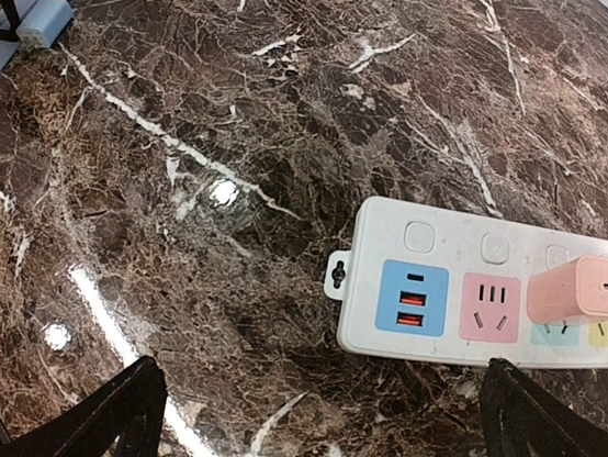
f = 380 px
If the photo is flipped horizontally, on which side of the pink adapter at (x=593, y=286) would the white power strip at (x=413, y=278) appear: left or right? right
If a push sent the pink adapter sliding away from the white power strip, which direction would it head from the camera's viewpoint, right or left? right
